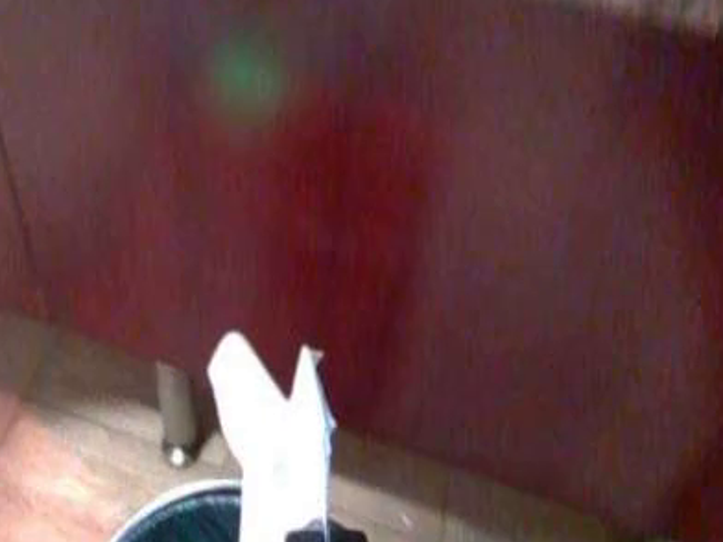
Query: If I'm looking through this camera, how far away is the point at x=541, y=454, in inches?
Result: Roughly 22.7 in.
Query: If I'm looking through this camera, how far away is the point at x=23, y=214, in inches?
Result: Roughly 22.1 in.
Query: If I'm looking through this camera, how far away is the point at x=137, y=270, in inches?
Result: Roughly 22.3 in.
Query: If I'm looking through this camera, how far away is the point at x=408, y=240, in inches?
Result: Roughly 19.5 in.
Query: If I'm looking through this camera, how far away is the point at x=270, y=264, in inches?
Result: Roughly 20.9 in.
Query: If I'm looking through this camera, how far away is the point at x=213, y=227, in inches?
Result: Roughly 20.7 in.
